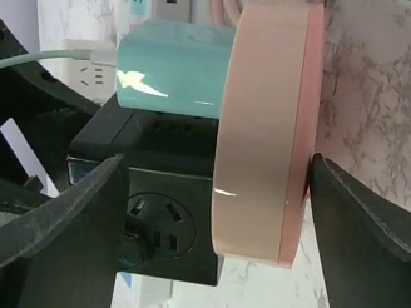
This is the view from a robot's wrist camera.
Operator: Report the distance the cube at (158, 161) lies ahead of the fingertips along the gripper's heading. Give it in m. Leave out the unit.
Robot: 0.015
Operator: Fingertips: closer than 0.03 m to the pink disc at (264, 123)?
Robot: Yes
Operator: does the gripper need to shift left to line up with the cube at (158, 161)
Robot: Yes
